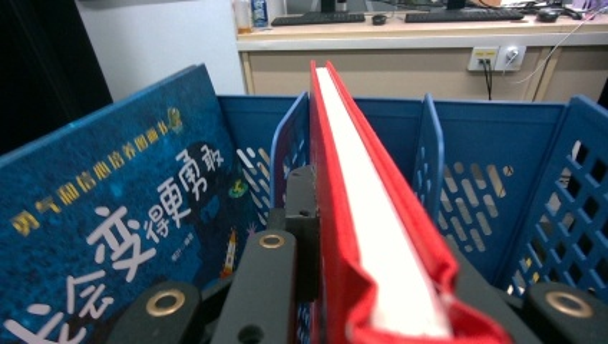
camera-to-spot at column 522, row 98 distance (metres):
1.20
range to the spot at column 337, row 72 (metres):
1.31
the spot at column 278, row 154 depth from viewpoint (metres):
0.17
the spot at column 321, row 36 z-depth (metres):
1.26
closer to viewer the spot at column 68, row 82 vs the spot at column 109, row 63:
spot at column 68, row 82
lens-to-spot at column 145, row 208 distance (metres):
0.17
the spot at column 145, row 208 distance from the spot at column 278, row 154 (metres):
0.08
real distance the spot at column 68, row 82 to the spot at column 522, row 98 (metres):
1.84
